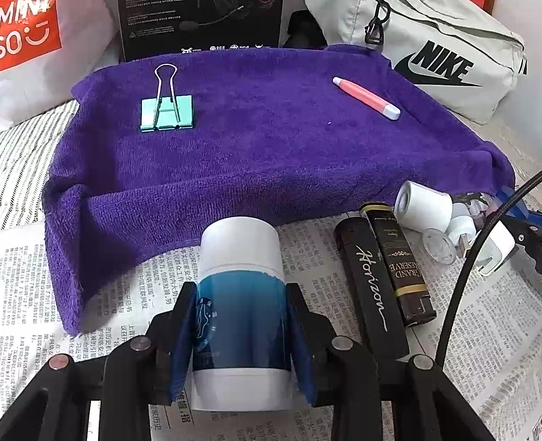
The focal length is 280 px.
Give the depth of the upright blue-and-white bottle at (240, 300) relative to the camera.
approximately 9.1 cm
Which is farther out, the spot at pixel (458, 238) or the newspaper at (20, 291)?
the spot at pixel (458, 238)
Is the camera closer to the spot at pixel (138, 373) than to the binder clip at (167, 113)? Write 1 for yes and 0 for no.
1
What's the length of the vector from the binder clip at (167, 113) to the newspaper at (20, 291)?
approximately 16.5 cm
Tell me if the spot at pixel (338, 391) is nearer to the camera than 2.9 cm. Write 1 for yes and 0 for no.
0
